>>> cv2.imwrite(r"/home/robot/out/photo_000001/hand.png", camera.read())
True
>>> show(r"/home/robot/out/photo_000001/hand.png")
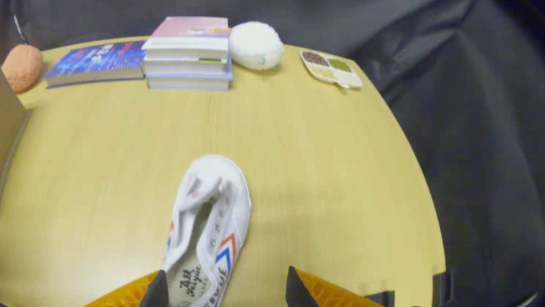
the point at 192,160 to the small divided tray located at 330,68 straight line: 49 cm
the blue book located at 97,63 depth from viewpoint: 40 cm
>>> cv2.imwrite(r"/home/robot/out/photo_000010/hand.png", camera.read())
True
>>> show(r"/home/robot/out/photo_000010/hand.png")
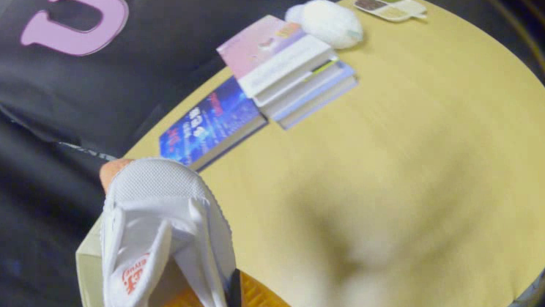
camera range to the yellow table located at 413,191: 28 cm
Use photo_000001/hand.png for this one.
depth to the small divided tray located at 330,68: 62 cm
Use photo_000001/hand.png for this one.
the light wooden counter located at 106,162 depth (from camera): 29 cm
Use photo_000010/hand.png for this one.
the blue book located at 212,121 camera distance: 48 cm
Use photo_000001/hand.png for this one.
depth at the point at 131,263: 22 cm
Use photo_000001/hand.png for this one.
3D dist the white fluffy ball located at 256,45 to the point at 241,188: 36 cm
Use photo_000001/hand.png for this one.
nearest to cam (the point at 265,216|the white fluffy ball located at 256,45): the point at 265,216
